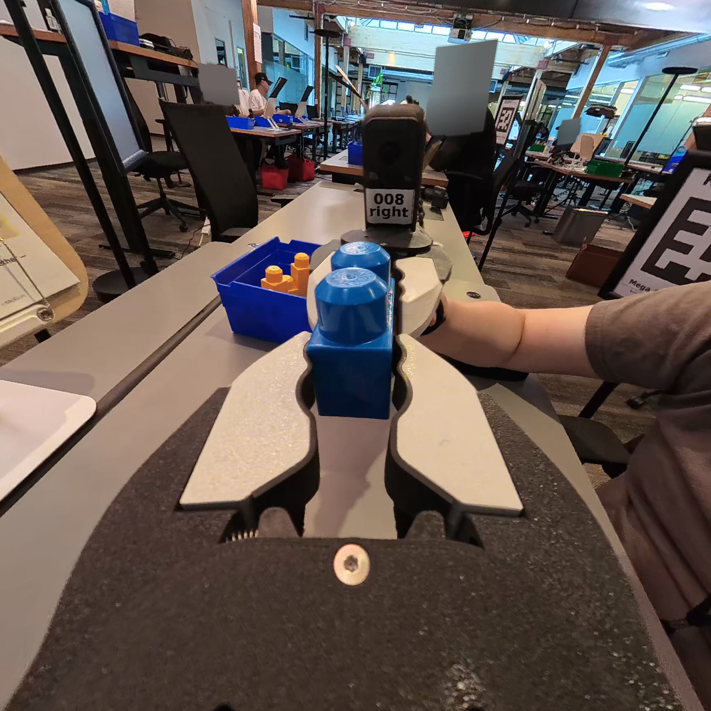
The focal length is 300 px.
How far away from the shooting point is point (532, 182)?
14.156ft

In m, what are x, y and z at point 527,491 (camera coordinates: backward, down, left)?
(-0.065, 0.030, -0.038)

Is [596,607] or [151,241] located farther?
[151,241]

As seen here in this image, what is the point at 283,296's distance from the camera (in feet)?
1.37

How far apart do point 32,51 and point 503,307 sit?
202.1 cm

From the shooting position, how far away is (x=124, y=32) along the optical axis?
1.58 metres

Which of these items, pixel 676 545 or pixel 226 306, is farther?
pixel 226 306

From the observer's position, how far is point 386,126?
20.0 centimetres

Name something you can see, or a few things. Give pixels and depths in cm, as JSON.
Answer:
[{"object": "grey table", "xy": [154, 315], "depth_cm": 51.4}, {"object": "blue bin", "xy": [261, 304], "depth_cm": 43.8}, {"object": "blue block", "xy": [352, 369], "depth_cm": 11.5}]

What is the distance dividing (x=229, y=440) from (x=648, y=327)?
45.5 centimetres

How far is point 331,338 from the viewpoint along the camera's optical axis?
0.11m

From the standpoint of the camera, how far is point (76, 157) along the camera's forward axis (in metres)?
1.41

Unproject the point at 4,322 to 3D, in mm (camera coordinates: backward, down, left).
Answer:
(-238, -26, 280)

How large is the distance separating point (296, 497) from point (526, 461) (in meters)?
0.06

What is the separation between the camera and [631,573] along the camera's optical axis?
0.924ft

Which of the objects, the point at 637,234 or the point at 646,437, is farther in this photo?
the point at 637,234

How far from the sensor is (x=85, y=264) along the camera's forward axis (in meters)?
2.08

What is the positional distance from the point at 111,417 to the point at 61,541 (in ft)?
0.44
